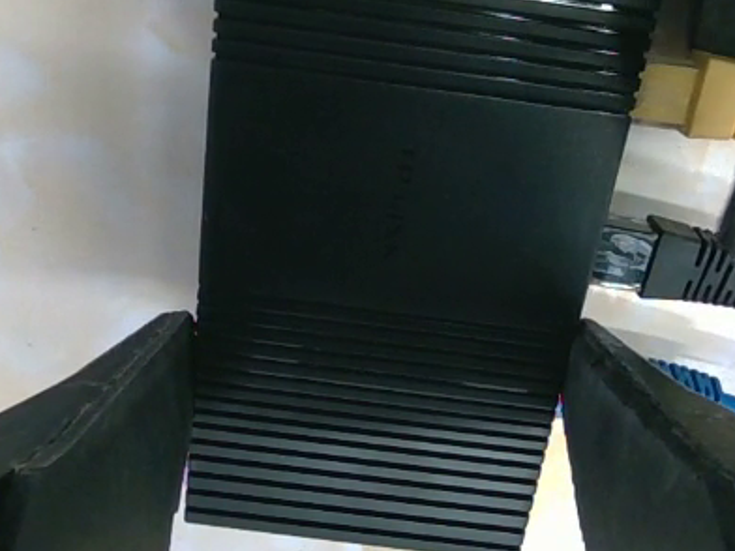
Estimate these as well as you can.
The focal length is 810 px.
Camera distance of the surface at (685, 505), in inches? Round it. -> I'd estimate 4 inches.
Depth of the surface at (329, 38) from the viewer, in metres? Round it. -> It's 0.12 metres away.
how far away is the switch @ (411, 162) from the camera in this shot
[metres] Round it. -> The depth is 0.13 metres.
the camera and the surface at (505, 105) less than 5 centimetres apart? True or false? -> False.
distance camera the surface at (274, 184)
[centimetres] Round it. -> Close to 13 centimetres.
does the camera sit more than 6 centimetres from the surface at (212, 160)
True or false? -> True.
